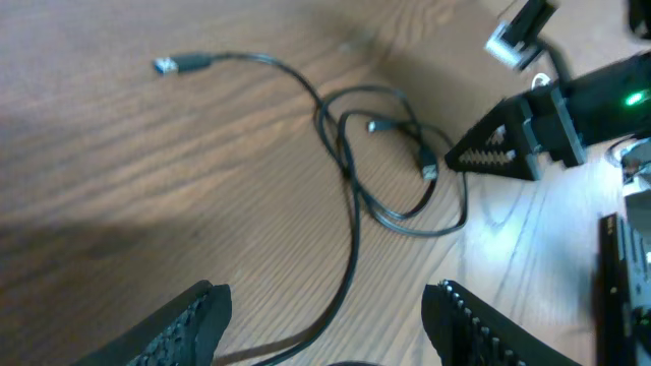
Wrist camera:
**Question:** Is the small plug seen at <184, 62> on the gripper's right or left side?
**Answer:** left

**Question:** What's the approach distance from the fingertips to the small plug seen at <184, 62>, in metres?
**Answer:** 0.201 m

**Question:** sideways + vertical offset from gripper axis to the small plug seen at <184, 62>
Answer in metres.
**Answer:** left by 0.112 m, then up by 0.044 m

